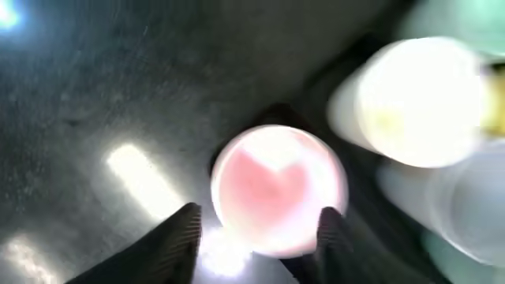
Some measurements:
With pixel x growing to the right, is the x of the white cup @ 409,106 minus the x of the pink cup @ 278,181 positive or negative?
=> Positive.
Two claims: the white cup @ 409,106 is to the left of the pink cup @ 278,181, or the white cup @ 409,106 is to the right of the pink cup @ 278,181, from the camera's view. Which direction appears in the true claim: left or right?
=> Right.
